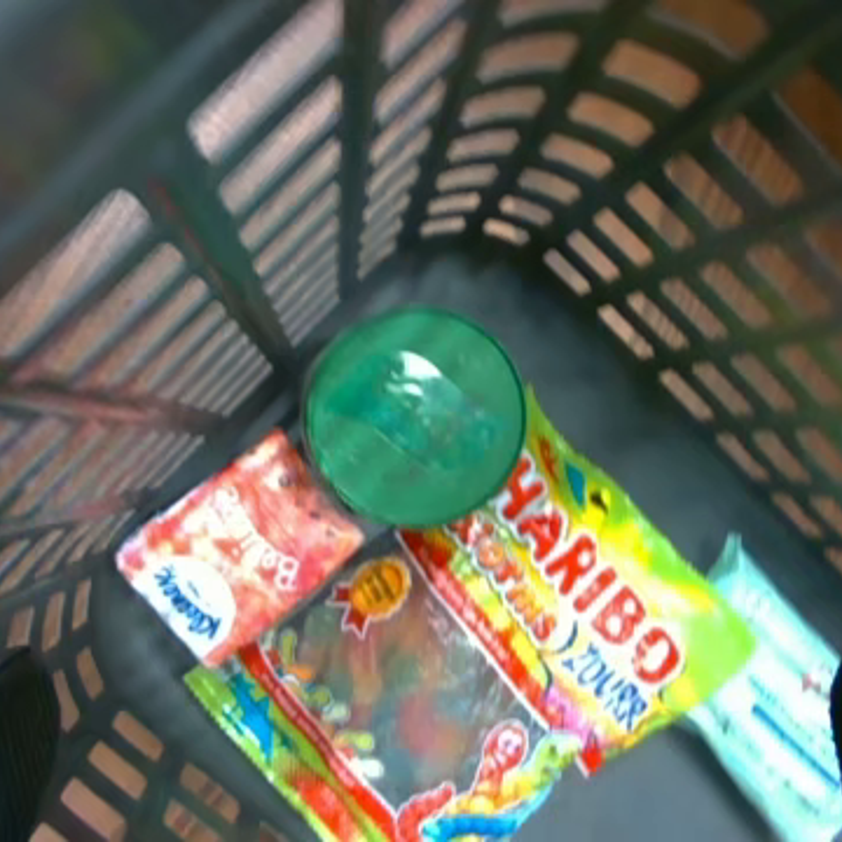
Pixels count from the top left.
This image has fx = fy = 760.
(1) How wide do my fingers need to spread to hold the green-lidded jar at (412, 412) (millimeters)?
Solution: 64 mm
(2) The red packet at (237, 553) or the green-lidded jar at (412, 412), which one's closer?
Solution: the green-lidded jar
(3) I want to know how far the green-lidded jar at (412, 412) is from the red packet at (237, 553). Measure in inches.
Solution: 3.6 in
